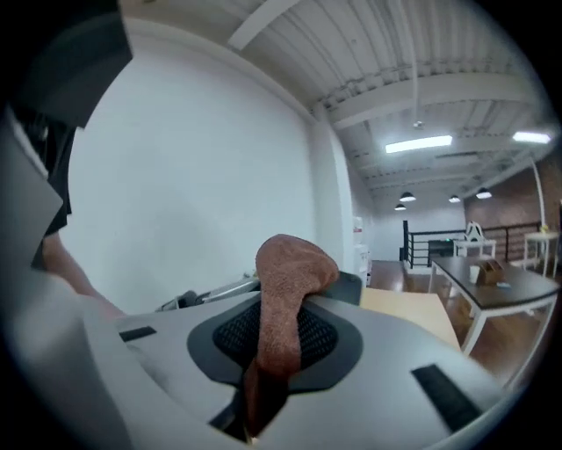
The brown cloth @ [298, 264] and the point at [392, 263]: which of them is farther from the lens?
the point at [392, 263]
